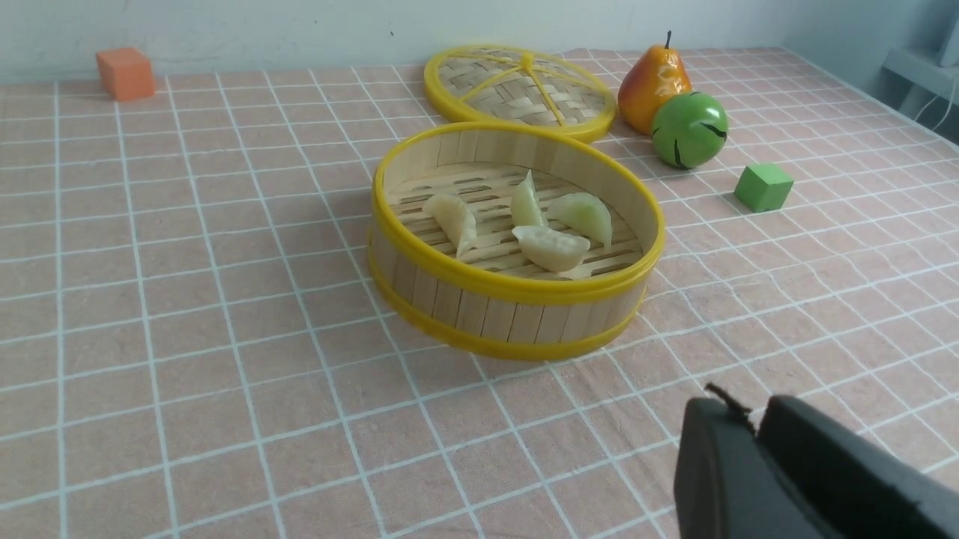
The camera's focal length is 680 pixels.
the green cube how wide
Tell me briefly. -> For the green cube, the width is 1.9 in.
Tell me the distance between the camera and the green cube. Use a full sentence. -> From where the picture was taken, the green cube is about 25.9 in away.
